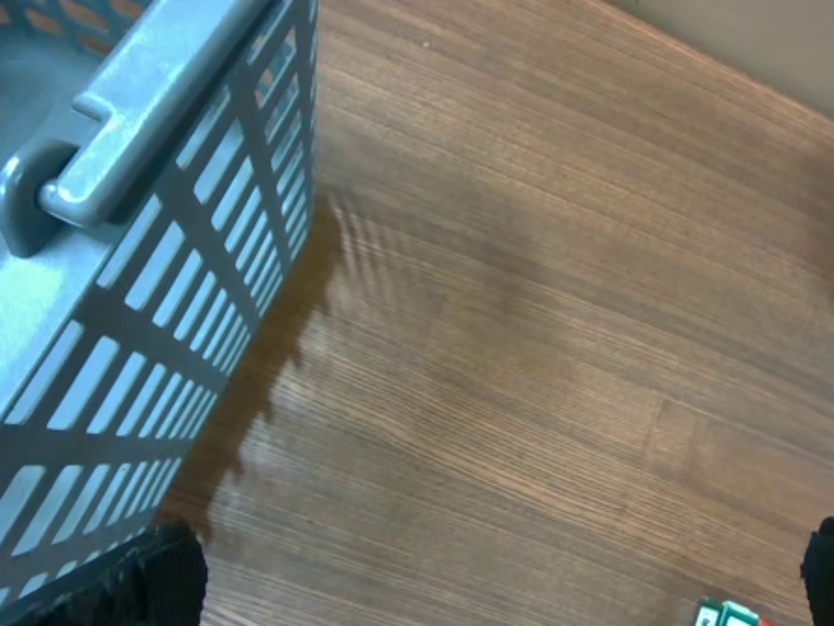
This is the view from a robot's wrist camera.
The lateral shift required before the jaws line up with the grey slatted basket located at x=115, y=139 is 3 in to the left.
In camera coordinates, the grey slatted basket located at x=115, y=139 has a depth of 4 in.
Viewed through the wrist-mounted camera, the grey slatted basket located at x=115, y=139 is displaced vertically from the gripper's boresight by 2 in up.
